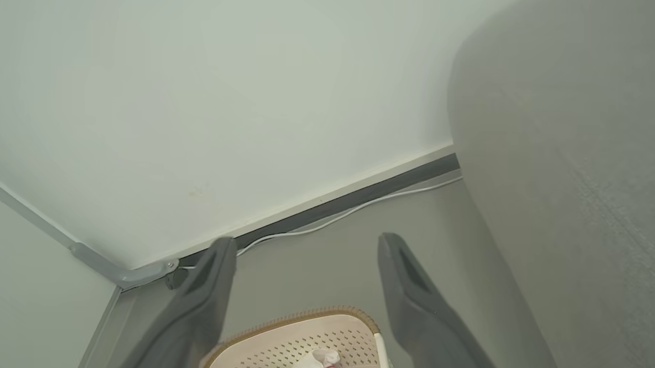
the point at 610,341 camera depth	220 mm
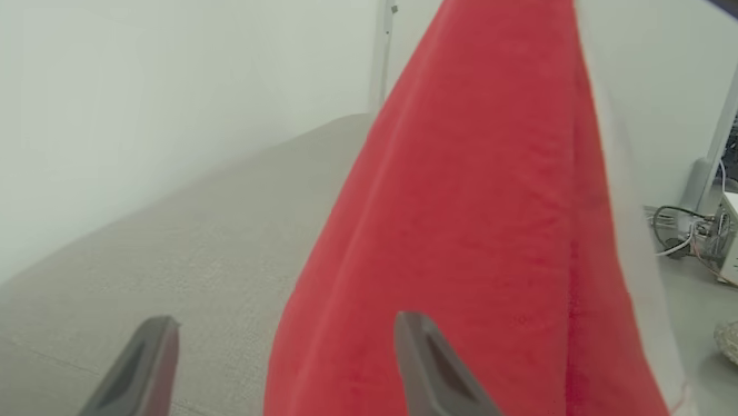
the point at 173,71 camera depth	908 mm
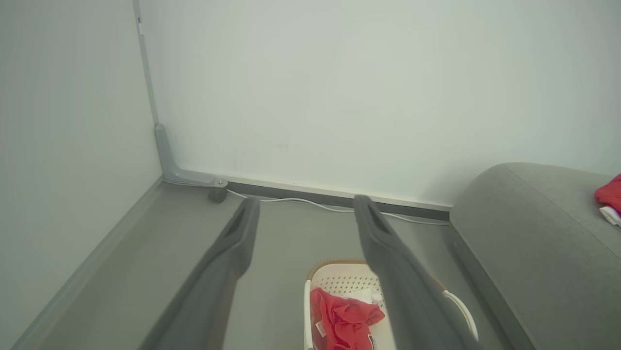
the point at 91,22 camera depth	427 mm
